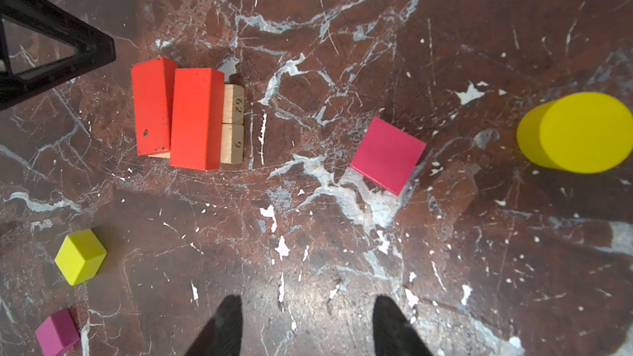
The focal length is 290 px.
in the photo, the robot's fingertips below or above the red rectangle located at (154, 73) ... below
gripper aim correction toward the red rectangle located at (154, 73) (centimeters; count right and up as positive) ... [-10.0, +3.6]
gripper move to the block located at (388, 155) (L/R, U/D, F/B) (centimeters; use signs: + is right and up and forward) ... [+4.7, +1.1, +7.6]
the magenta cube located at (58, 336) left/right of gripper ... left
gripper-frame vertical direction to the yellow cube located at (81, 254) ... down
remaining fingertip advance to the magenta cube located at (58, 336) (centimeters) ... 10.0
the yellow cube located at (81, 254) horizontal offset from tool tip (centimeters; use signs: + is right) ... -18.0
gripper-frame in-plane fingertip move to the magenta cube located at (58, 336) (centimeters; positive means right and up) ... [-21.5, -17.3]
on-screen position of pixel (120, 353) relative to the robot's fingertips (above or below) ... below
